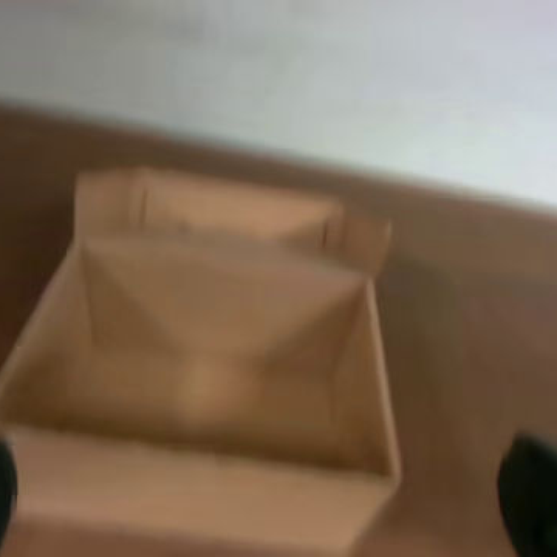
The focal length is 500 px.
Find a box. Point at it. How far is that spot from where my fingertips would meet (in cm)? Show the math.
Where the fingertips would meet: pixel (261, 457), depth ~ 9.5 cm
Box: pixel (187, 404), depth ~ 36.0 cm
Ahead = object depth - fingertip depth = 36.0 - 9.5 = 26.5 cm
Right of the fingertips ~ -5.6 cm
Down from the fingertips ~ 5.6 cm
Straight-line distance = sqrt(ahead**2 + right**2 + down**2) = sqrt(26.5**2 + (-5.6)**2 + 5.6**2) = 27.7 cm
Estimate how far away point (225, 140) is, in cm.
63.0
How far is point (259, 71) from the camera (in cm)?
56.5
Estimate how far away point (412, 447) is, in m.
0.359
